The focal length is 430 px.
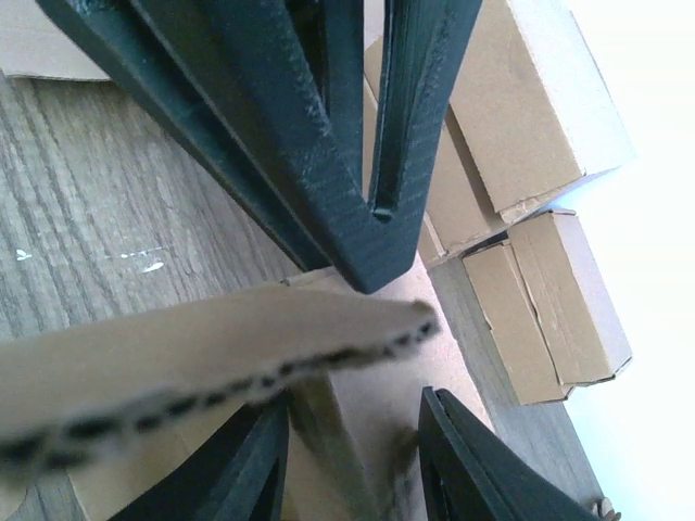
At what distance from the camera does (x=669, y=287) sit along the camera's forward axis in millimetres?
475

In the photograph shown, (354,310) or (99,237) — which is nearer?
(354,310)

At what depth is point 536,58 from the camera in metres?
0.266

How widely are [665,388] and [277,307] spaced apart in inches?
23.32

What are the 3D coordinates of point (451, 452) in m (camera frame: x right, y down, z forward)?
(0.017, 0.031, 0.069)

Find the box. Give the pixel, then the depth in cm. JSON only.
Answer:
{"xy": [375, 358], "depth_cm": 9.1}

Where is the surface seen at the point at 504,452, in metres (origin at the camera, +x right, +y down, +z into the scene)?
(0.024, 0.029, 0.063)

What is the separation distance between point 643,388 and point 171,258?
56.3cm

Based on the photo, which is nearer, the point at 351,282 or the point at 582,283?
the point at 351,282

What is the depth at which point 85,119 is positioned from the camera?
252mm

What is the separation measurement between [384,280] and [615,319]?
48.8cm

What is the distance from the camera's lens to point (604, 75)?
1.540ft

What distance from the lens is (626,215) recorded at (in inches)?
19.15

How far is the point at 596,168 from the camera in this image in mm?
284

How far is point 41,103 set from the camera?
0.238 meters

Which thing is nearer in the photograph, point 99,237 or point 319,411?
point 319,411

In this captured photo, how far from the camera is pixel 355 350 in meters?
0.088

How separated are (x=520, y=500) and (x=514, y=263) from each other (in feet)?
1.463
